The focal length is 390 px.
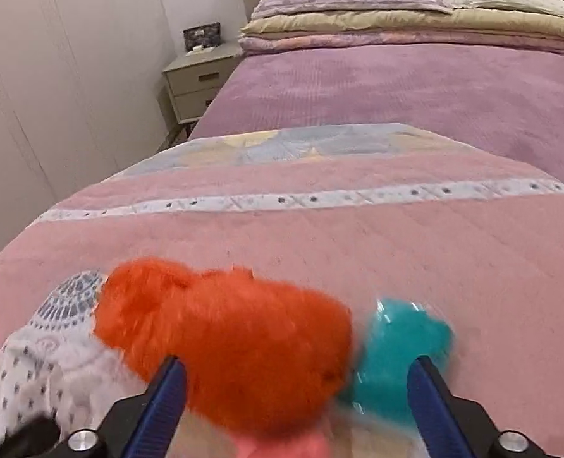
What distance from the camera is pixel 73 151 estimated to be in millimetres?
1291

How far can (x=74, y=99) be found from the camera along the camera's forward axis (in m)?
1.28

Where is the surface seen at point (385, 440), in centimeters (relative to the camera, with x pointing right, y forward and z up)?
(4.3, 14.1, -8.7)

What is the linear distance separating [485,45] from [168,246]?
4.569 feet

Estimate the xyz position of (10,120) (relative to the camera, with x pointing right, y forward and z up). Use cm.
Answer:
(-84.1, 96.5, 35.7)

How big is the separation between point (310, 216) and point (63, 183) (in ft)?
4.21

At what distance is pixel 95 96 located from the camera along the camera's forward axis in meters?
1.41

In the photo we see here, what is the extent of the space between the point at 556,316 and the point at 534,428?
0.208 ft

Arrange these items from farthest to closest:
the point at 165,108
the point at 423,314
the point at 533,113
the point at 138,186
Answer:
1. the point at 165,108
2. the point at 533,113
3. the point at 138,186
4. the point at 423,314

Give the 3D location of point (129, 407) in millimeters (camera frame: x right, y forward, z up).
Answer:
(-38, 84, -43)

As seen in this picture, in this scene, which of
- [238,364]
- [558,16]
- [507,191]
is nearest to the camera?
[238,364]

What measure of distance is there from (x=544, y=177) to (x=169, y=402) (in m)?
0.28

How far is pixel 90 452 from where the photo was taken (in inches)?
2.53

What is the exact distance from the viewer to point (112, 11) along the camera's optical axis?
1.46 m

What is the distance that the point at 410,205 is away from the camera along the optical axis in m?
0.24

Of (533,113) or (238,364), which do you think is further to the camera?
(533,113)

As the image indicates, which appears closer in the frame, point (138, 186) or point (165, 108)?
point (138, 186)

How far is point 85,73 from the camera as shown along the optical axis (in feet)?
4.36

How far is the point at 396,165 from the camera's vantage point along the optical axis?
0.28 metres

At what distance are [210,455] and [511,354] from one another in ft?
0.48

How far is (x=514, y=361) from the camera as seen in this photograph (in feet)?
0.50

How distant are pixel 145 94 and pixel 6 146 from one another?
0.97 metres

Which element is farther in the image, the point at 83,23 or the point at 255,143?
the point at 83,23
